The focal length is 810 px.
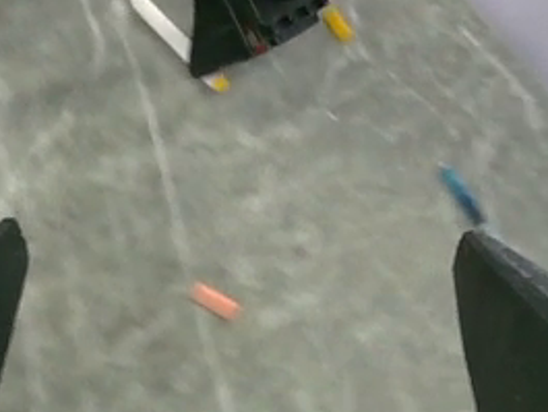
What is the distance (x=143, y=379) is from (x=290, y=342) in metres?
0.101

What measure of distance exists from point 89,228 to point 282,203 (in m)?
0.142

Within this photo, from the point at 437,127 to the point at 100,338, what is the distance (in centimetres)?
35.7

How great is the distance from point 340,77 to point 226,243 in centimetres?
20.6

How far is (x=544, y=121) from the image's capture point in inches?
30.18

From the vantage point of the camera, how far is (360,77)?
2.241 ft

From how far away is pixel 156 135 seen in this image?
1.836ft

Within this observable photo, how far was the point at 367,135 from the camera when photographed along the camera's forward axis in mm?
651

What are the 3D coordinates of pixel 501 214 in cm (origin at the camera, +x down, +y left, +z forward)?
(0.6, -18.8, 67.2)

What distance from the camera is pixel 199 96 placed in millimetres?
594

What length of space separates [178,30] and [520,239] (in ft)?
1.057

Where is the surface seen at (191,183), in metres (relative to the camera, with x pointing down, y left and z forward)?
(-0.016, 0.056, 0.552)

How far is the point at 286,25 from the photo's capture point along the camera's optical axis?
505 mm

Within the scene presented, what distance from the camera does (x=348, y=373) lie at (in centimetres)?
52.9

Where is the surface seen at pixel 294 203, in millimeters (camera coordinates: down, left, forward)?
(-2, -15, 581)

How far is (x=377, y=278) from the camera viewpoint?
1.901 ft

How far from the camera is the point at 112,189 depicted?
1.713 feet

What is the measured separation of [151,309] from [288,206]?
5.31 inches
